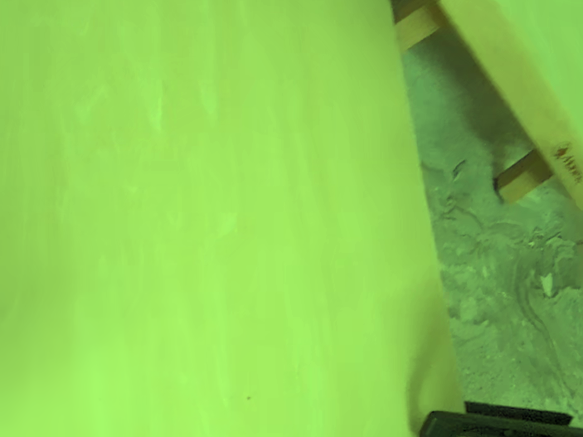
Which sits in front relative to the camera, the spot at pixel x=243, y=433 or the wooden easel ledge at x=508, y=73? the spot at pixel x=243, y=433
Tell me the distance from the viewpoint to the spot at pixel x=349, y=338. 26.2 cm
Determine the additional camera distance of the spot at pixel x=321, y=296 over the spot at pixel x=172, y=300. 6.6 cm
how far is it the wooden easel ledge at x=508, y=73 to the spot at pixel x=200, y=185 24.4 cm
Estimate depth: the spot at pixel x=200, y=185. 21.4 cm
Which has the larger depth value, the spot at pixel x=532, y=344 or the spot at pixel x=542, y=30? the spot at pixel x=532, y=344
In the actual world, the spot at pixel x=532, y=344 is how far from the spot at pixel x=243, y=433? 36.2 cm
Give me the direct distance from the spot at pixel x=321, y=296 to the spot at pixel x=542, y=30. 21.6 cm
